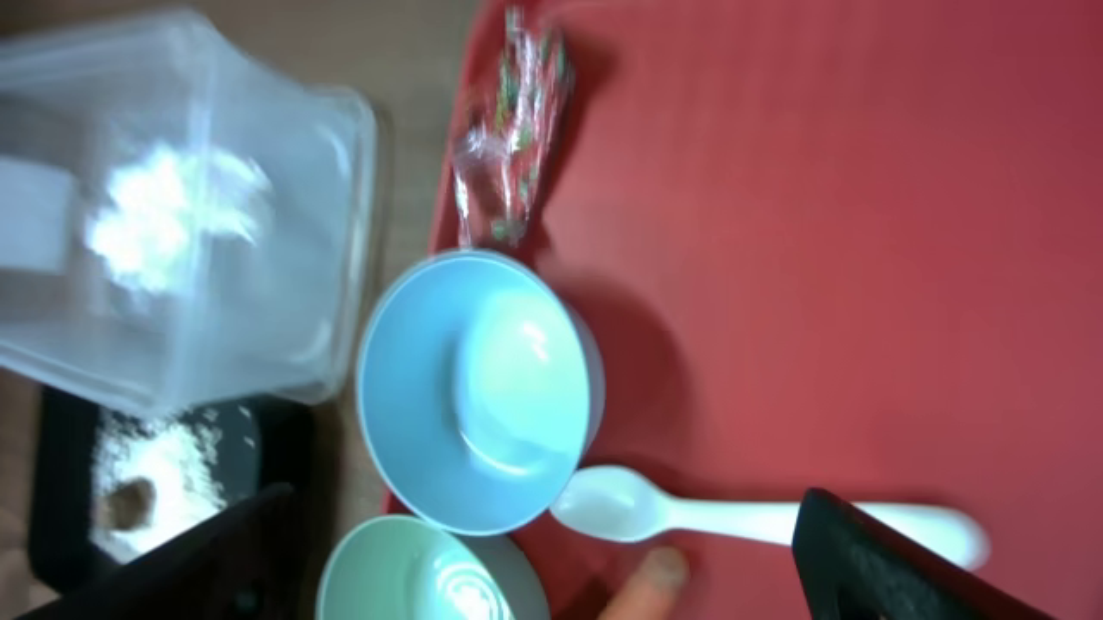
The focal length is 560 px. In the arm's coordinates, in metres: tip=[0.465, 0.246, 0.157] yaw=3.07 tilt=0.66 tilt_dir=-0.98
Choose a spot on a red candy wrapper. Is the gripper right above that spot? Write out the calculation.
Red candy wrapper: at (514, 111)
Where the gripper would land: (709, 416)
Error right in the picture ~ -0.086 m
Error up in the picture ~ 0.143 m
Picture right, in the arm's axes = (cos(yaw), sin(yaw)) = (cos(3.07), sin(3.07)) = (-0.997, 0.072)
Picture up, in the arm's axes = (-sin(yaw), cos(yaw)) = (-0.072, -0.997)
Move = error right * picture right + error up * picture up = -0.086 * (-0.997, 0.072) + 0.143 * (-0.072, -0.997) = (0.075, -0.149) m
New position = tip + move = (0.465, 0.246) + (0.075, -0.149) = (0.540, 0.097) m
Distance to move = sqrt(0.075**2 + (-0.149)**2) = 0.167 m
Lined up (within 0.02 m)? 0.167 >= 0.02, so no
